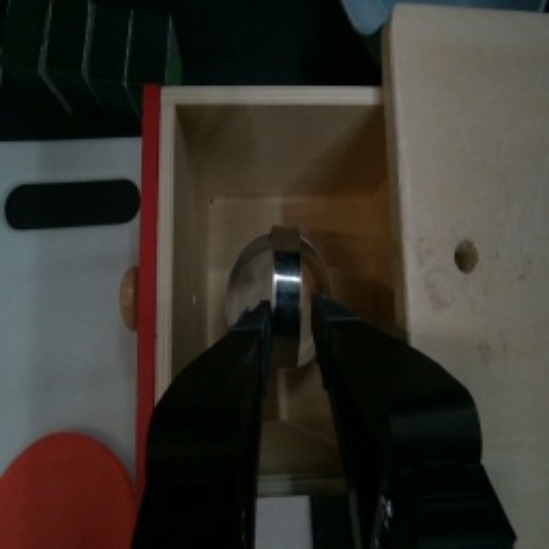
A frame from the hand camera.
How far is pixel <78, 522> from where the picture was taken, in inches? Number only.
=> 7.3
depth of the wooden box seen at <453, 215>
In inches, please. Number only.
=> 4.8
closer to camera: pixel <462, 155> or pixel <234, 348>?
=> pixel <234, 348>
